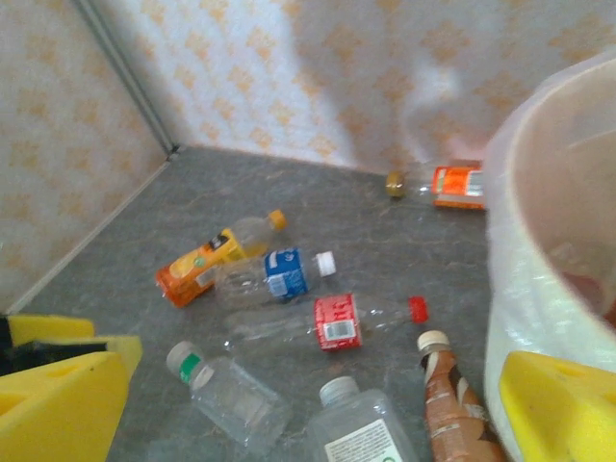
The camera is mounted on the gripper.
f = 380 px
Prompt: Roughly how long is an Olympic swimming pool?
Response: 50 metres

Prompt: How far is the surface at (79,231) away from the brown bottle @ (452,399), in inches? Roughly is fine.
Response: Close to 30 inches.

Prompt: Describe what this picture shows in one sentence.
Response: Several plastic bottles lie scattered on a grey surface beside a white bin with a plastic liner, with yellow gripper fingers at the edges and a patterned wall behind.

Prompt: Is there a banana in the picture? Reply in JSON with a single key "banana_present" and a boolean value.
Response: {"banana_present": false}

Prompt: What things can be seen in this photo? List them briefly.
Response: Plastic bottles, a lined white bin, yellow gripper fingers, patterned wall, grey floor

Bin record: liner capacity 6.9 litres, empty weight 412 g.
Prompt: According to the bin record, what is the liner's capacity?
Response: 6.9 litres

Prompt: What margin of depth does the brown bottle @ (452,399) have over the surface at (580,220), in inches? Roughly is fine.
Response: Estimated 2 inches.

